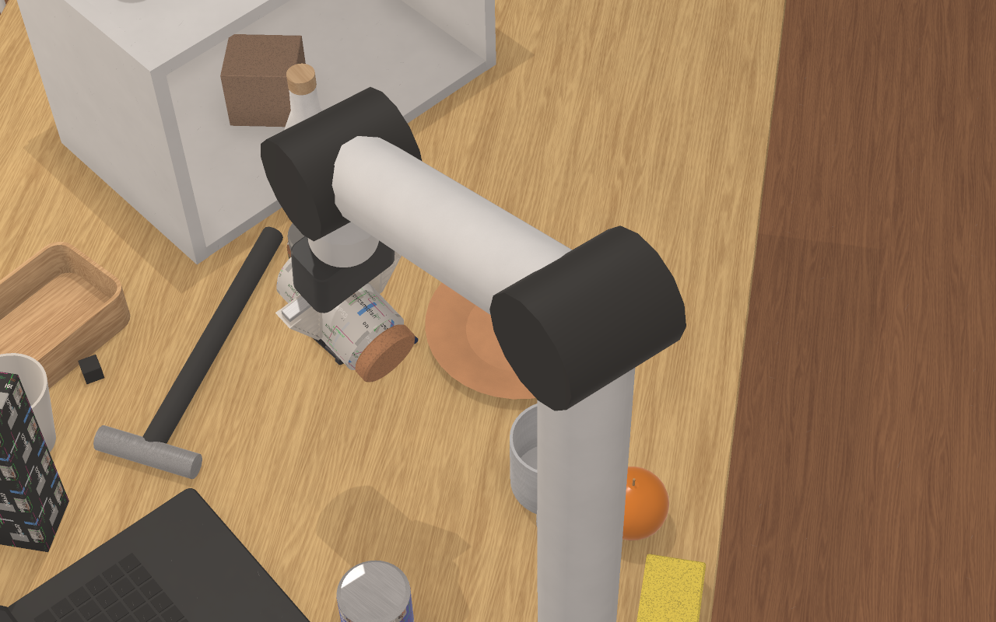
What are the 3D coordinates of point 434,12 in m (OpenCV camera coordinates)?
(-0.079, -0.374, 2.097)

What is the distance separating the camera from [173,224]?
1.874 m

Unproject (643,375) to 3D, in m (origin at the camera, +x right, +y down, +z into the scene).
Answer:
(0.155, 0.068, 1.786)

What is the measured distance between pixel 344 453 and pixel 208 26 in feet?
1.504

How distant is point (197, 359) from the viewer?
5.829 ft

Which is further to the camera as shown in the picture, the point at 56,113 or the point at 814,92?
the point at 814,92

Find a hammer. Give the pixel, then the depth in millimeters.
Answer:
(191, 375), 1765 millimeters

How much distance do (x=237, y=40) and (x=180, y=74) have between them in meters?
0.123

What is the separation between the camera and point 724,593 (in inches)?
97.07

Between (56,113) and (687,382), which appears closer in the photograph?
(687,382)

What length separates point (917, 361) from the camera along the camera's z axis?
2724 millimetres

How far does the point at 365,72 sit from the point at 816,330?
1041 mm

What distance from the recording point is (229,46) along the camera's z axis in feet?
6.466

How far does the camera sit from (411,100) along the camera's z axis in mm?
2028

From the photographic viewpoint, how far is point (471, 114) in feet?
6.674

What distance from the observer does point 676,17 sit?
2.137 meters

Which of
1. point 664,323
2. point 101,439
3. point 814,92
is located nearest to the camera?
point 664,323

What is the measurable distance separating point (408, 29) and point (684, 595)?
86.5cm

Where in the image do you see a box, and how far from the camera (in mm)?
(259,78), 1941 mm
